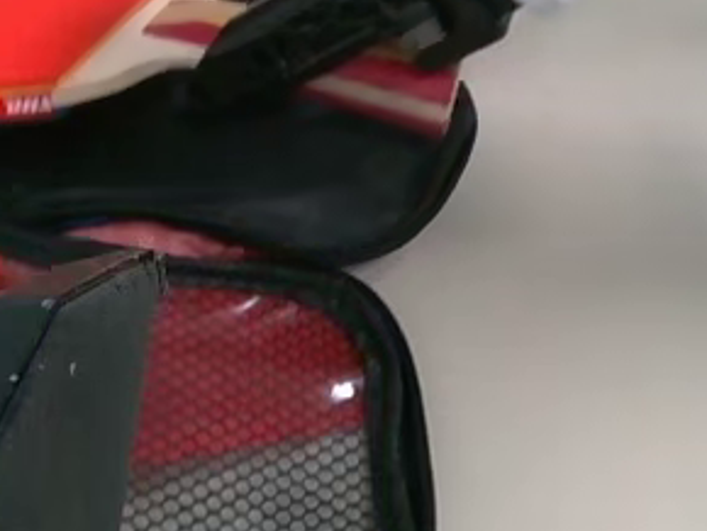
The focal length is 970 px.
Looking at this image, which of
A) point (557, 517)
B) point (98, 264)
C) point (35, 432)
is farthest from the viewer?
point (557, 517)

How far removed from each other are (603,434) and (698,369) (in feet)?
0.116

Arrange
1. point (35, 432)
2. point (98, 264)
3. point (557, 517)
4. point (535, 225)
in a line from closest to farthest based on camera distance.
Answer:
point (35, 432) < point (98, 264) < point (557, 517) < point (535, 225)

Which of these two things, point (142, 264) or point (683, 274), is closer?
point (142, 264)

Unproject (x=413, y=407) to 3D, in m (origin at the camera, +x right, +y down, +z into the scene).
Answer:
(0.015, 0.035, 0.239)

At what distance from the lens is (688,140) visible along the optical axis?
0.316 m

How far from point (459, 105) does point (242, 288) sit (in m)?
0.101

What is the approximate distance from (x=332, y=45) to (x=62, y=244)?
0.093m

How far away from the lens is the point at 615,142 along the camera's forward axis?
12.40 inches

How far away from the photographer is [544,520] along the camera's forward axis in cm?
22.7

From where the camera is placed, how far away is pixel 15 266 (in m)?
0.265

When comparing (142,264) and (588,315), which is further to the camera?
(588,315)

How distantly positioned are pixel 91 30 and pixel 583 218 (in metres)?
0.163

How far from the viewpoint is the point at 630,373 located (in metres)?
0.254

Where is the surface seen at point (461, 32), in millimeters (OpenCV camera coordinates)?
(30, -64, 260)

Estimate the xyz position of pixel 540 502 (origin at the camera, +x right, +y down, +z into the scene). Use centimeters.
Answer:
(4.4, 5.6, 23.0)

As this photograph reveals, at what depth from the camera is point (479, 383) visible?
0.830 ft

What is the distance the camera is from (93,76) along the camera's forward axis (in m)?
0.277

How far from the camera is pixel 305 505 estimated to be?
8.78 inches

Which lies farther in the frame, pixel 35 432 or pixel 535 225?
pixel 535 225

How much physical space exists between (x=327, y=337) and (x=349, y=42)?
0.266 ft

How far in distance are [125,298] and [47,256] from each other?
0.596 ft

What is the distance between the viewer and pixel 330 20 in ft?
0.844
